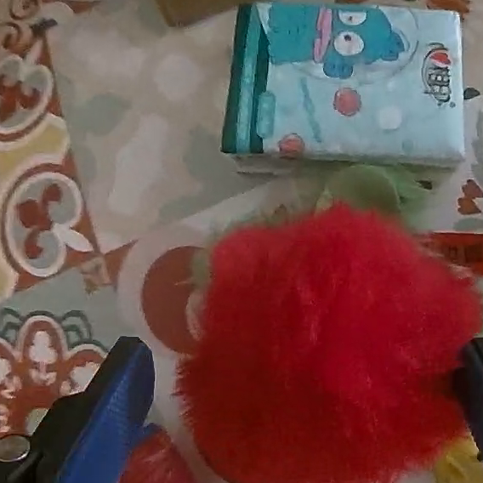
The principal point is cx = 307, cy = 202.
### Give three numbers, x, y, z, in m: the position of the green leafy collar relative to the camera, with axes x forward, y left, z up.
(0.146, -0.023, 0.006)

### xyz of the light blue cartoon-printed tissue pack relative to the camera, in m, axes x forward, y left, z up.
(0.147, -0.013, 0.034)

